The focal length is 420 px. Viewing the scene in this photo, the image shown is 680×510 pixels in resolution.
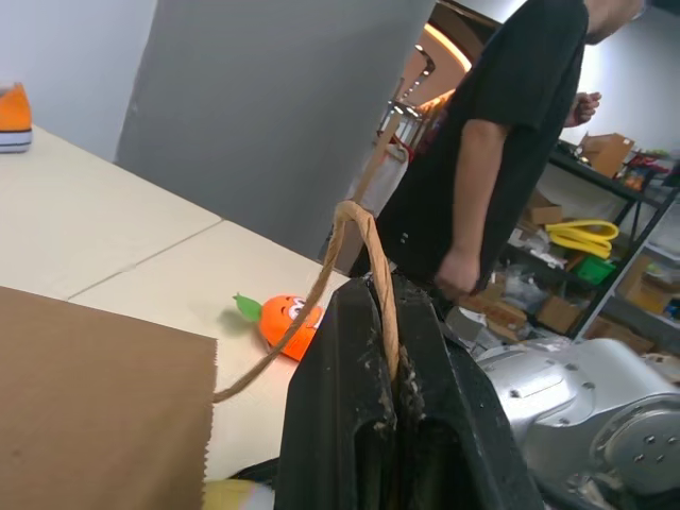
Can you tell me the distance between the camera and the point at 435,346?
66mm

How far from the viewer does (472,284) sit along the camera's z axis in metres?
0.912

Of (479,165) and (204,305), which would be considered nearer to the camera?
(204,305)

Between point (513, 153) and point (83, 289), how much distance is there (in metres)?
0.833

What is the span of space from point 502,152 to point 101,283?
78.4cm

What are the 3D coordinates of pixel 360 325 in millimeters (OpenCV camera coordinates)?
(3, 11, 69)

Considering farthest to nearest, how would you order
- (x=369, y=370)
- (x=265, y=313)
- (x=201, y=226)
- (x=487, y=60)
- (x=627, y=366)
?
(x=487, y=60) > (x=201, y=226) > (x=265, y=313) > (x=627, y=366) > (x=369, y=370)

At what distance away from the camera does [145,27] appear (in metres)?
0.793

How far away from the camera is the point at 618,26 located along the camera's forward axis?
0.873 meters

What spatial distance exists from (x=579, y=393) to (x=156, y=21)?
3.052 feet

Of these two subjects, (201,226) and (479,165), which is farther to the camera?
(479,165)

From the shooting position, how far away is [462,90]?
2.963ft

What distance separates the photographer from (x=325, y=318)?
7.5cm

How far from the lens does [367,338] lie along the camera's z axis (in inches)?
2.62

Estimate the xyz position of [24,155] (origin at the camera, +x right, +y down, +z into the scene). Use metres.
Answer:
(-0.394, -0.126, 0.517)

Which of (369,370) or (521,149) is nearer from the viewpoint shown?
(369,370)

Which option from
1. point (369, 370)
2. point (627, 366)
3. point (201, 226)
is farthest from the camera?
point (201, 226)

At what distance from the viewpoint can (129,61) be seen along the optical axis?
0.795m

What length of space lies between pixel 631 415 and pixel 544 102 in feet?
2.563

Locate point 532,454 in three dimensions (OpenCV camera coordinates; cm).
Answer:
(9.3, 9.5, 20.0)

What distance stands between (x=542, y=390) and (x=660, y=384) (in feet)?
0.175

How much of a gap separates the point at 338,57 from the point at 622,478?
87.8cm

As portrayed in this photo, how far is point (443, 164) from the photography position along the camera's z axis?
93.5cm
